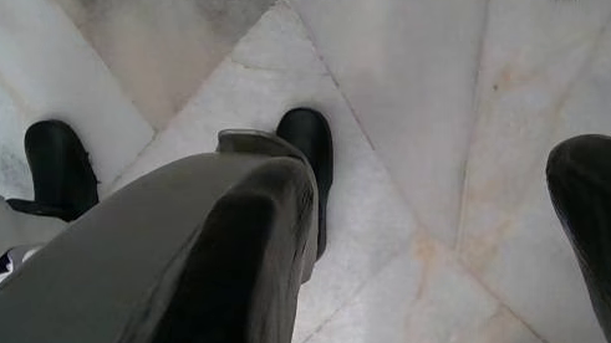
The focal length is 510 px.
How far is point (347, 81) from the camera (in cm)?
60.2
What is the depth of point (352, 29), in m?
0.592
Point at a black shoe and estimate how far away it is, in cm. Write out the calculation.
Position in the image: (65, 182)
Endpoints: (49, 215), (72, 129)
Size in pixels = √((72 − 49)² + (215 − 129)²) = 89 px
Physical size ≈ 10.6 cm
Depth = focal length × physical size ÷ size in pixels = 510 × 10.6 ÷ 89 = 60.7 cm
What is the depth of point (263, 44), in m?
0.597
